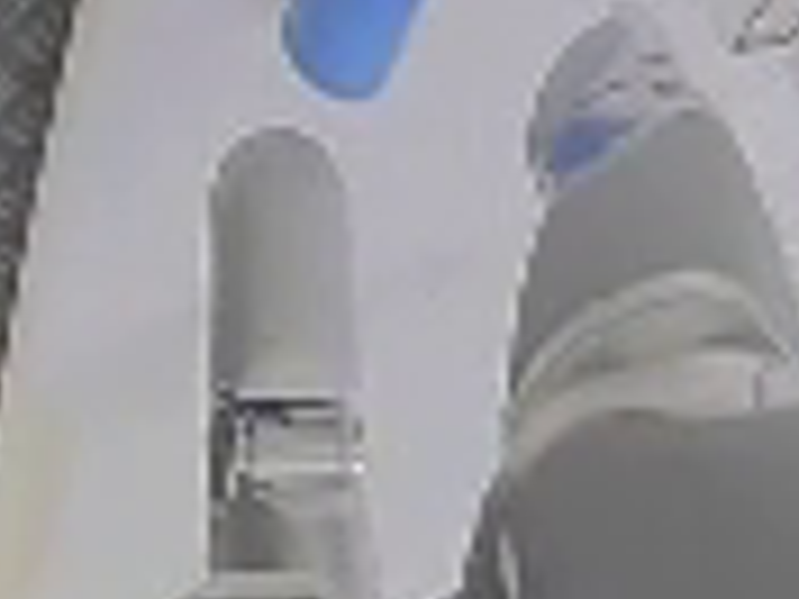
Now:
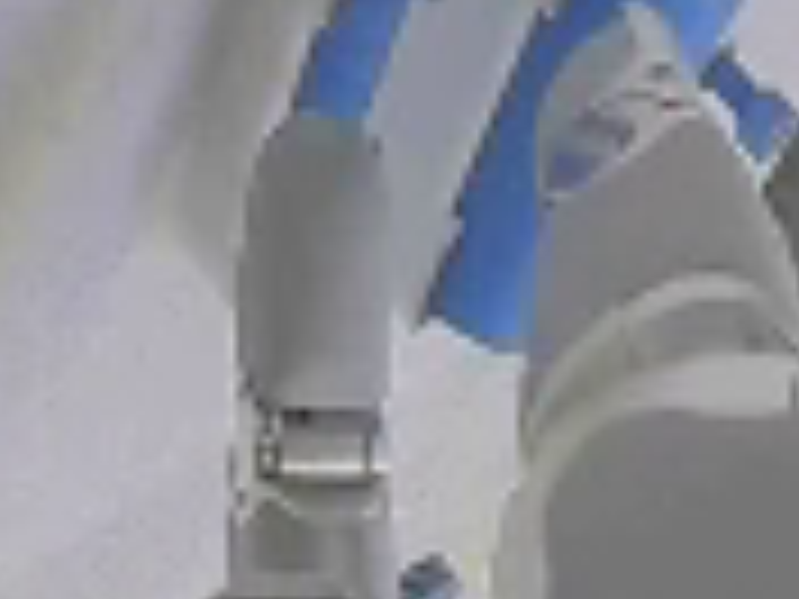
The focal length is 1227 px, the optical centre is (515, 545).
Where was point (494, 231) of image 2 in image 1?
out of view
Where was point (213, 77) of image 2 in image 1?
out of view
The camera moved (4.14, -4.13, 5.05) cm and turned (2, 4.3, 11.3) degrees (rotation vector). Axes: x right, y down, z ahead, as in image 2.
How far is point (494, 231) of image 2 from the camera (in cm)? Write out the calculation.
Same point in image 1: out of view, so can't triangulate
Depth by eye: about 16.4 cm
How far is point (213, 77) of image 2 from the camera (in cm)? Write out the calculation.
Same point in image 1: out of view, so can't triangulate
Depth by eye: about 13.2 cm
